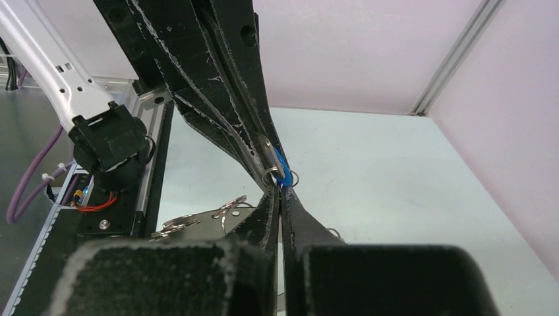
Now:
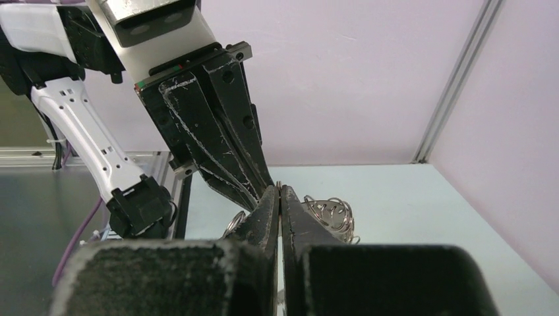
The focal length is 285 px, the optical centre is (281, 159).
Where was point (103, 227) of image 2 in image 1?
[70, 160]
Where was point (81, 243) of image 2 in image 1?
[44, 176]
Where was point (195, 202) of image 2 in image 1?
[176, 139]
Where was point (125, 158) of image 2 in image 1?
[89, 80]
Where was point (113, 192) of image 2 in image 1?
[74, 120]
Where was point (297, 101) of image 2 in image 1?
[297, 32]
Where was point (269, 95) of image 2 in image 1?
[266, 22]
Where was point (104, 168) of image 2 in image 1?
[61, 90]
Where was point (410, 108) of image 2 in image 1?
[419, 53]
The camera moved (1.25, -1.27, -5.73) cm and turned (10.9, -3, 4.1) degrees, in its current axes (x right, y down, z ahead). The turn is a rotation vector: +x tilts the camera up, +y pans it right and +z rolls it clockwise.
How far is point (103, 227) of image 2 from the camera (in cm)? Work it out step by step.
Same point in image 1: (70, 160)
Lens distortion: small
Without the rotation = (70, 160) rotated by (-10.9, 3, -4.1) degrees = (90, 228)
Disparity in x = 90 - 103 = -13 px
Pixels from centre = 90 - 281 = -191 px
Depth = (focal length * move right - pixels from centre * move ahead) / disparity = (285 * 1.25 - (-191) * (-5.73)) / (-13) = (356.25 - 1094.43) / (-13) = -738.18 / (-13) = 56.8 cm
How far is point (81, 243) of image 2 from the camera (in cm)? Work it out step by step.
Same point in image 1: (44, 176)
Lens distortion: small
Without the rotation = (44, 176) rotated by (-10.9, 3, -4.1) degrees = (64, 246)
Disparity in x = 64 - 81 = -17 px
Pixels from centre = 64 - 281 = -217 px
Depth = (focal length * move right - pixels from centre * move ahead) / disparity = (285 * 1.25 - (-217) * (-5.73)) / (-17) = (356.25 - 1243.41) / (-17) = -887.16 / (-17) = 52.2 cm
